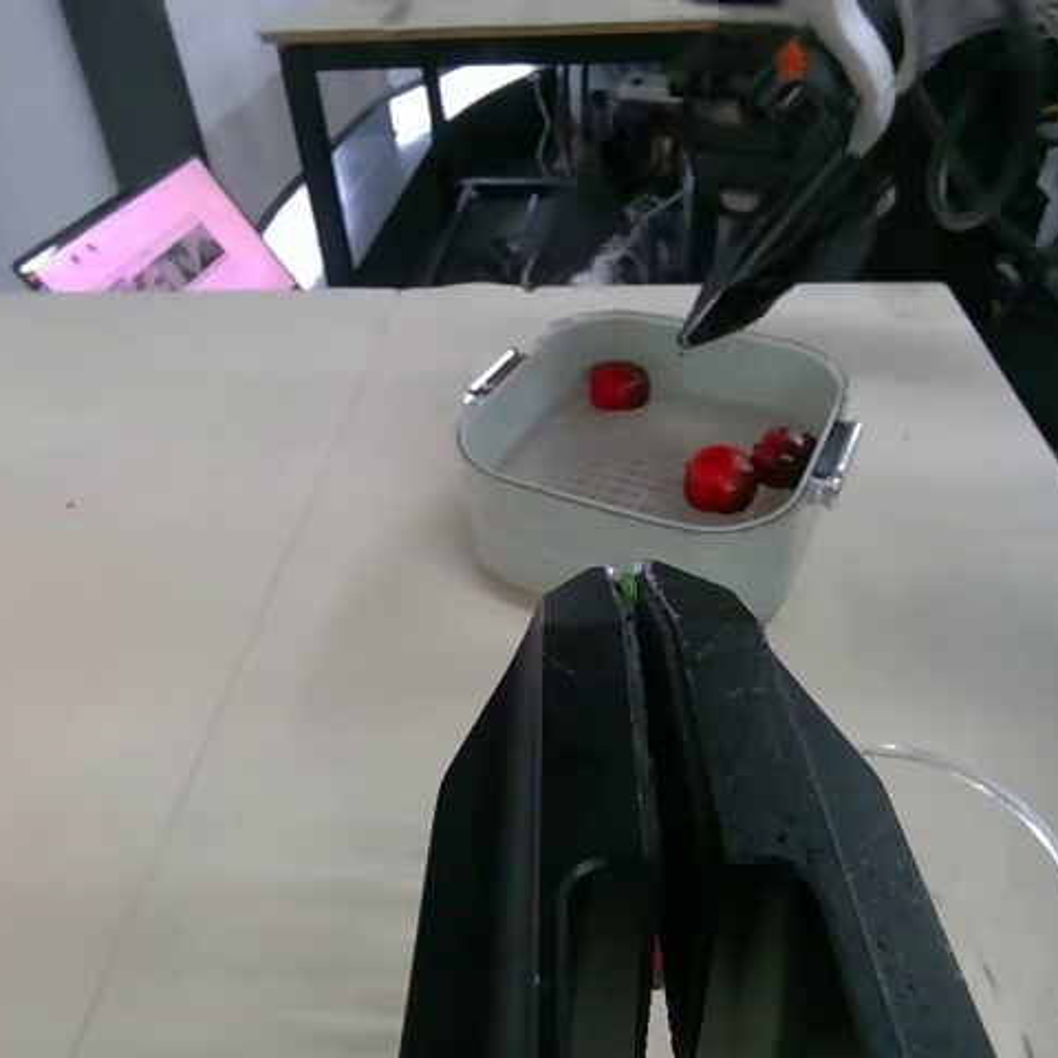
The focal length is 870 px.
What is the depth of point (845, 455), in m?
0.331
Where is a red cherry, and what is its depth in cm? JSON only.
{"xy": [721, 483], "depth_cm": 36.4}
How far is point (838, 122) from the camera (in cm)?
26.5
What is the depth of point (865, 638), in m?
0.363
